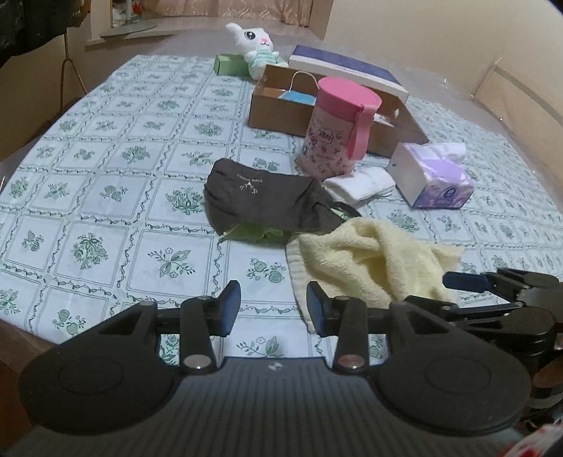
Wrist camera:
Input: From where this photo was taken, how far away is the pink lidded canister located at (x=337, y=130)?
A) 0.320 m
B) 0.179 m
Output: A)
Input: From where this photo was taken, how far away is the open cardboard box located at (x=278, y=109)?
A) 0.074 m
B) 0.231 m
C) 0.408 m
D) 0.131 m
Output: C)
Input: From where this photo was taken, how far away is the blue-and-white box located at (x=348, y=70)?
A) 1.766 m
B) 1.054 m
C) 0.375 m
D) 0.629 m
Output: D)
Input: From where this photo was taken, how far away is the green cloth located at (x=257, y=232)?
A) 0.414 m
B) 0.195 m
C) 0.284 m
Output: C)
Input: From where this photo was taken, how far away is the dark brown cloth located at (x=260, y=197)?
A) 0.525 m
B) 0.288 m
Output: B)
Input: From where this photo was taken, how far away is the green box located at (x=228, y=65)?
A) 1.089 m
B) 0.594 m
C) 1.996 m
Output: B)
